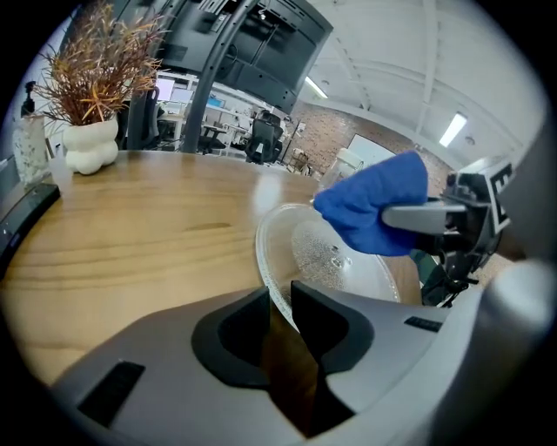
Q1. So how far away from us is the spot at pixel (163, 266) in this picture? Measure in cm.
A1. Its depth is about 8.4cm.

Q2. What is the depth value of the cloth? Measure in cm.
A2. Approximately 12.9cm.

